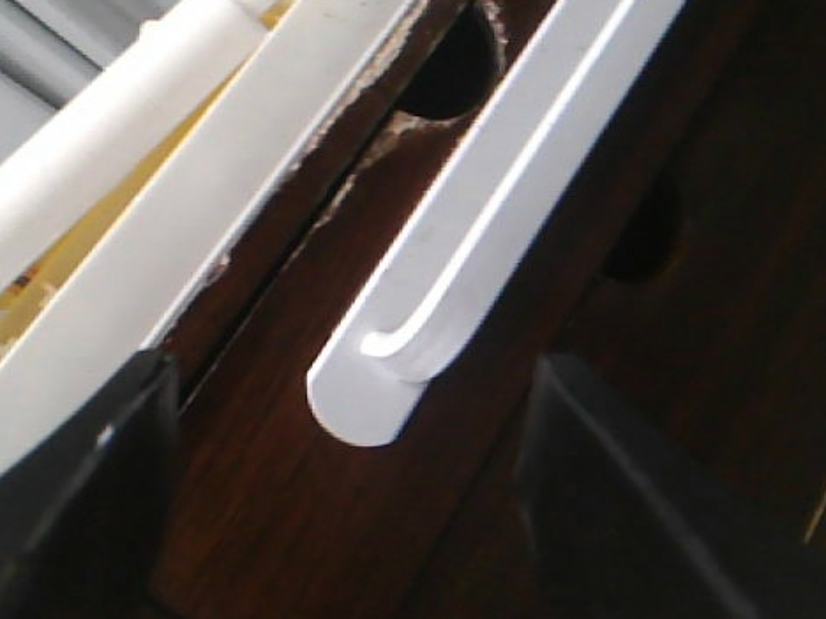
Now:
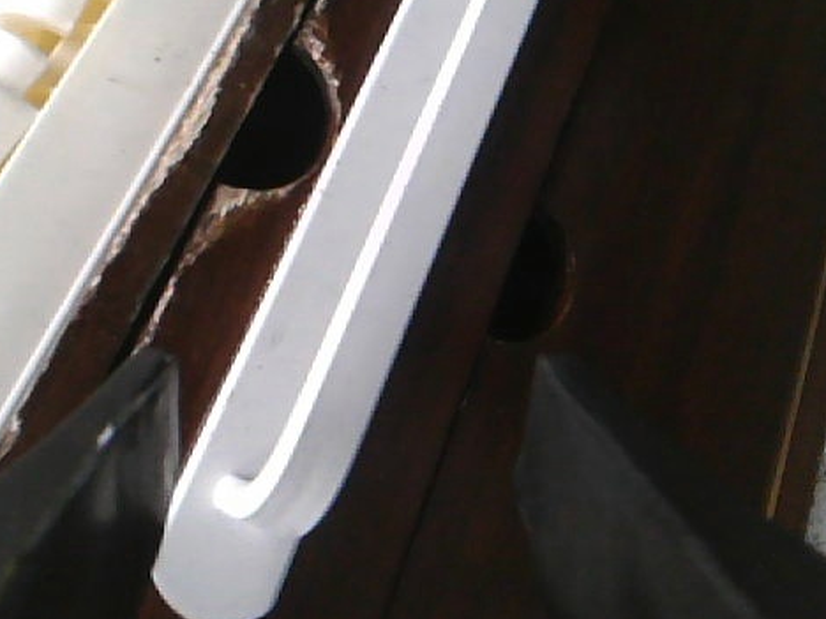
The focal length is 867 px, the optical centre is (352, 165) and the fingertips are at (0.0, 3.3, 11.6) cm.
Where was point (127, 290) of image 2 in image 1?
[318, 178]
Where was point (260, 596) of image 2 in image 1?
[387, 427]
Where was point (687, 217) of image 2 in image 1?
[801, 205]
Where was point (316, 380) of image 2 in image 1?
[456, 264]
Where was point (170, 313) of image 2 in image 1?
[346, 202]
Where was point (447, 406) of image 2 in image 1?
[555, 323]
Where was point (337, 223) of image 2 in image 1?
[488, 154]
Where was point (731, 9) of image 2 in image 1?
out of view
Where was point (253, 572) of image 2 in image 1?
[384, 406]
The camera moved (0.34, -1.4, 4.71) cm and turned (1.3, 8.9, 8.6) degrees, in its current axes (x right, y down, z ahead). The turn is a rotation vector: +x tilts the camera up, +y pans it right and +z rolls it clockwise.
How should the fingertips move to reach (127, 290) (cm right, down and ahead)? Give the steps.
Match in image 1: (318, 178)
Lens distortion: small
With the camera's turn undone = (318, 178) rotated by (-1.3, -8.9, -8.6) degrees = (186, 213)
Shift in y = 213 - 290 = -77 px
Pixels from centre = 213 - 165 = 48 px
Depth = (focal length * move down - pixels from centre * move ahead) / shift = (867 * (-1.4) - 48 * 4.71) / (-77) = (-1213.8 - 226.08) / (-77) = -1439.88 / (-77) = 18.7 cm
Right of the camera = (x - centre x) * depth / focal length = (127 - 352) * 18.7 / 867 = -4.9 cm
Down from the camera = (y - centre y) * depth / focal length = (290 - 165) * 18.7 / 867 = 2.7 cm
Offset = (right, down, depth) - fingertips = (-4.9, 2.7, 18.7) - (0.0, 3.3, 11.6) = (-4.9, -0.6, 7.1) cm
Between the fingers? no
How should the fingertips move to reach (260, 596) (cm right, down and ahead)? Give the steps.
Match in image 1: (387, 427)
Lens distortion: small
With the camera's turn undone = (387, 427) rotated by (-1.3, -8.9, -8.6) degrees = (293, 451)
Shift in y = 451 - 596 = -145 px
Pixels from centre = 451 - 165 = 286 px
Depth = (focal length * move down - pixels from centre * move ahead) / shift = (867 * (-1.4) - 286 * 4.71) / (-145) = (-1213.8 - 1347.06) / (-145) = -2560.86 / (-145) = 17.7 cm
Right of the camera = (x - centre x) * depth / focal length = (260 - 352) * 17.7 / 867 = -1.9 cm
Down from the camera = (y - centre y) * depth / focal length = (596 - 165) * 17.7 / 867 = 8.8 cm
Offset = (right, down, depth) - fingertips = (-1.9, 8.8, 17.7) - (0.0, 3.3, 11.6) = (-1.9, 5.5, 6.1) cm
Between the fingers? no
